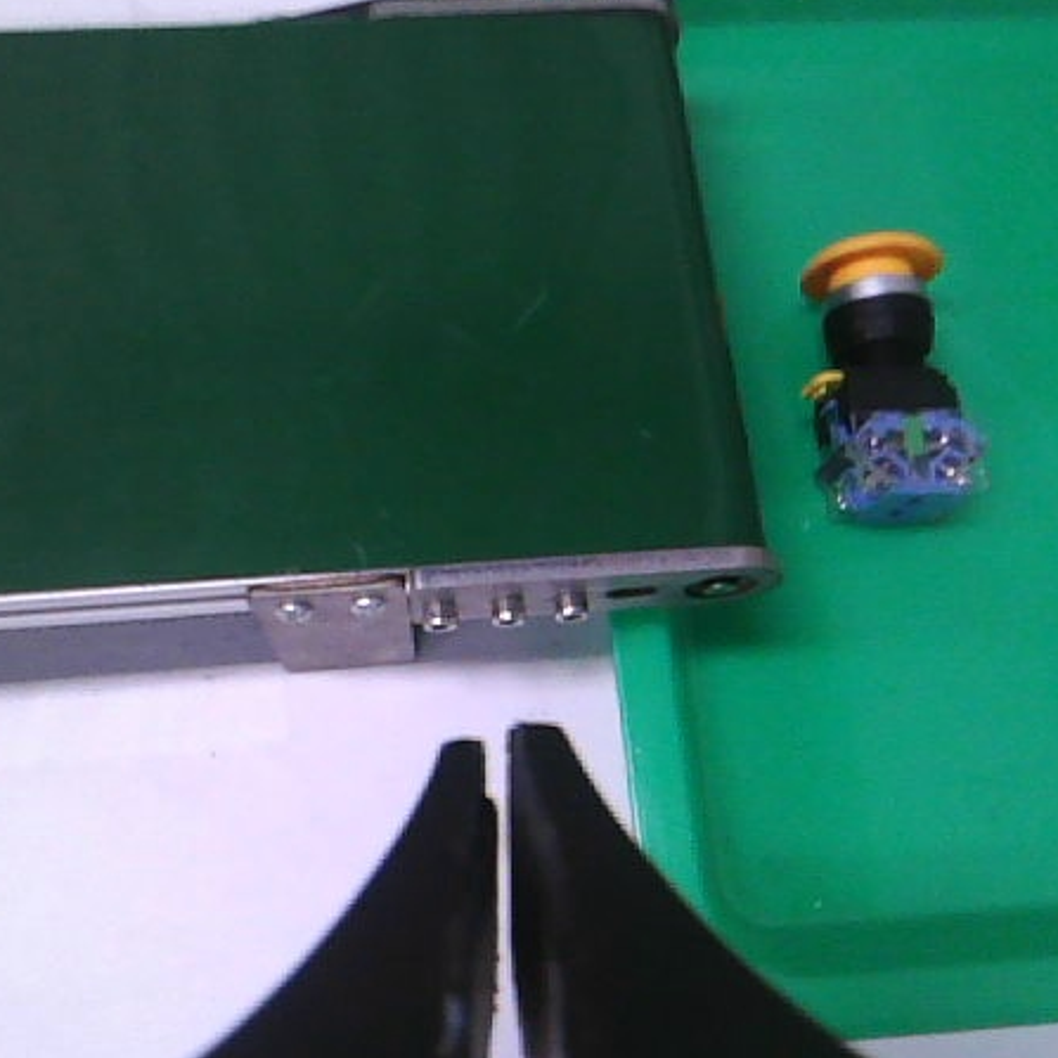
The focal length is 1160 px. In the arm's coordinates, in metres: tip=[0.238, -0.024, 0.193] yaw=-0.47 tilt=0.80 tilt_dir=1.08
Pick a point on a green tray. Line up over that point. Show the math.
Green tray: at (943, 775)
Where the gripper would land: (505, 959)
Error right in the image ≈ 0.113 m
Error up in the image ≈ 0.043 m
Image right, in the arm's axes = (cos(yaw), sin(yaw)) = (cos(-0.47), sin(-0.47)) = (0.892, -0.453)
Image up, in the arm's axes = (-sin(yaw), cos(yaw)) = (0.453, 0.892)
Move = error right * image right + error up * image up = 0.113 * (0.892, -0.453) + 0.043 * (0.453, 0.892) = (0.120, -0.013) m
New position = tip + move = (0.238, -0.024) + (0.120, -0.013) = (0.358, -0.037) m
Distance to move = sqrt(0.120^2 + (-0.013)^2) = 0.121 m
Already lined up (within 0.02 m)? 0.121 >= 0.02, so no
